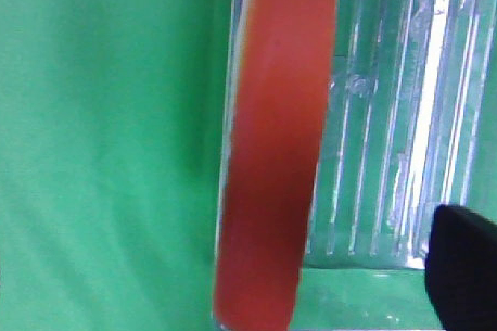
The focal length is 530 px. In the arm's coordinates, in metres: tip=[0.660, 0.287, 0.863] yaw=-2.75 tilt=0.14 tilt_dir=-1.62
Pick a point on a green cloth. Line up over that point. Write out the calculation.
Green cloth: at (48, 7)
Spot straight below the gripper: (210, 238)
Offset right in the picture ≈ -0.062 m
Offset up in the picture ≈ 0.044 m
Picture right, in the arm's axes = (cos(yaw), sin(yaw)) = (cos(-2.75), sin(-2.75)) = (-0.924, -0.382)
Picture up, in the arm's axes = (-sin(yaw), cos(yaw)) = (0.382, -0.924)
Move = offset right × picture right + offset up × picture up = -0.062 × (-0.924, -0.382) + 0.044 × (0.382, -0.924) = (0.074, -0.017) m
Target = tip + move = (0.660, 0.287) + (0.074, -0.017) = (0.734, 0.270) m
Length of the move = √(0.074² + (-0.017)²) = 0.076 m
Already lined up (within 0.02 m)? 0.076 ≥ 0.02, so no
